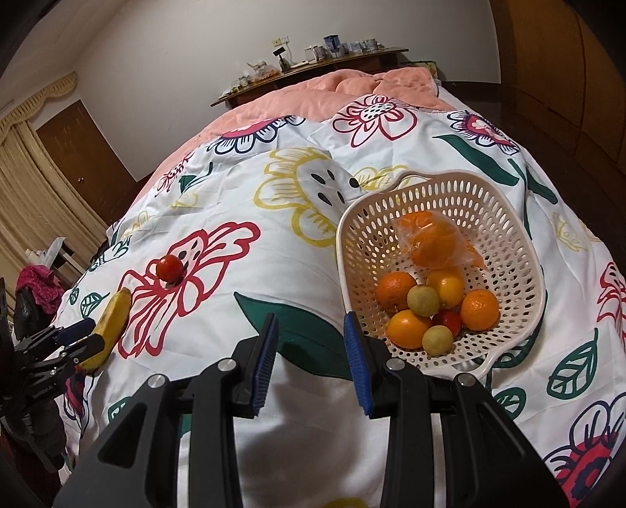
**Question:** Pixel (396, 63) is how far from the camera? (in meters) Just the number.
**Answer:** 1.80

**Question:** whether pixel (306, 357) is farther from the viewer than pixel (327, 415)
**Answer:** Yep

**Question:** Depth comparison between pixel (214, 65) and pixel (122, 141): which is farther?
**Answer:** pixel (122, 141)

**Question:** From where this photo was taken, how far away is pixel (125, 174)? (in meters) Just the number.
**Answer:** 2.89

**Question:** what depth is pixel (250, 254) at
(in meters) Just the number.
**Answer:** 0.19

